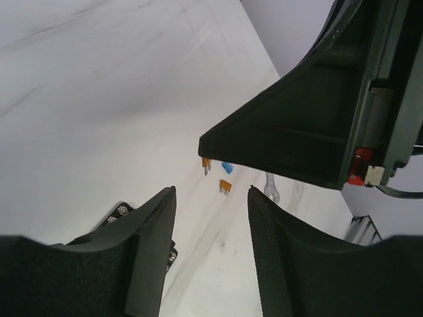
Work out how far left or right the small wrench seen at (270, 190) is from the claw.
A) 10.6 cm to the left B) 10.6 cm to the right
B) 10.6 cm to the right
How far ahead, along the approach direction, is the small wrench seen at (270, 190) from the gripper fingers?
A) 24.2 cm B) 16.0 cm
B) 16.0 cm
